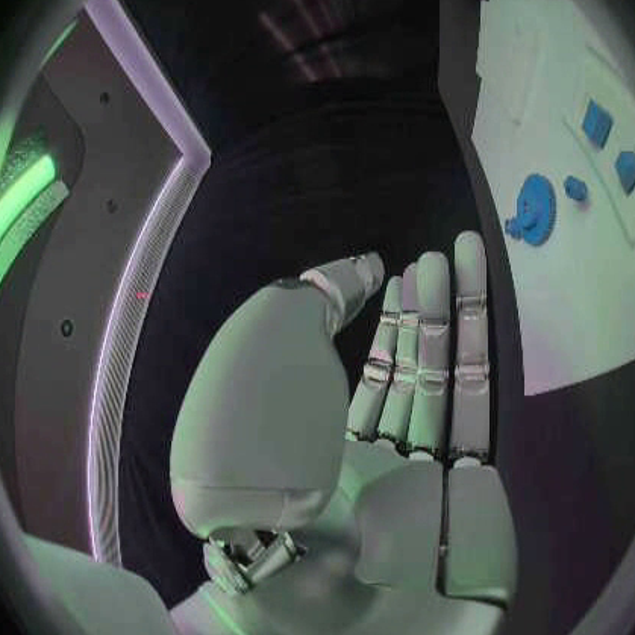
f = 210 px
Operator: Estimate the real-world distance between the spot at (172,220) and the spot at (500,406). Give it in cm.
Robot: 196 centimetres
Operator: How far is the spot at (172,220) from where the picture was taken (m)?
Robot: 1.35 metres
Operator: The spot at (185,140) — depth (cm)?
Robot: 162 centimetres
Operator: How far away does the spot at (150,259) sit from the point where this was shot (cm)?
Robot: 117 centimetres
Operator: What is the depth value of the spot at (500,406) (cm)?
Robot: 22 centimetres
